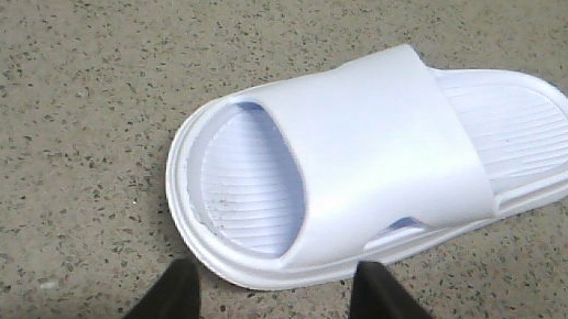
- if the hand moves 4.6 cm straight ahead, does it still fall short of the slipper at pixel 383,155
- yes
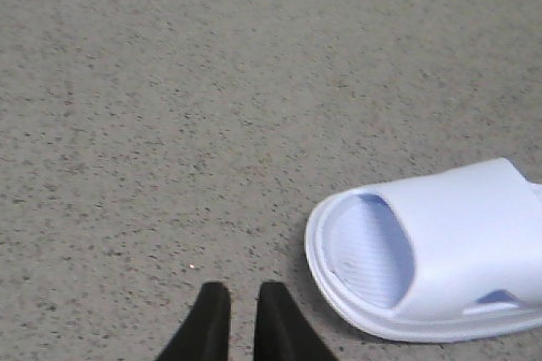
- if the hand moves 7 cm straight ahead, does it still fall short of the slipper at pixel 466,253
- yes
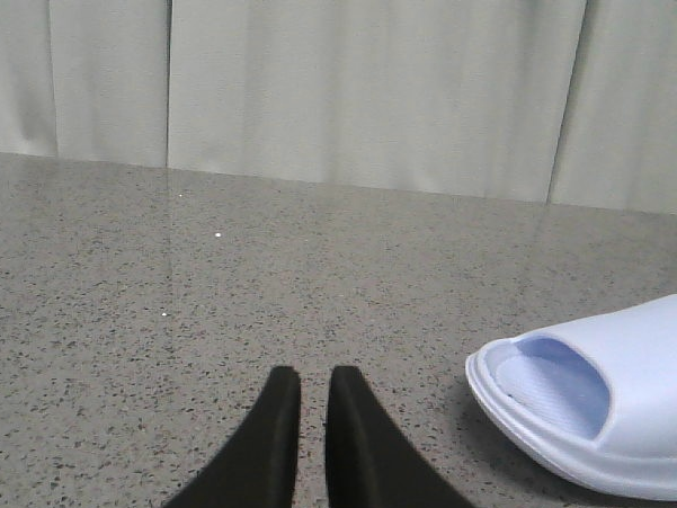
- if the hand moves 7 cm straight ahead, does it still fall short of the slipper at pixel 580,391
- yes
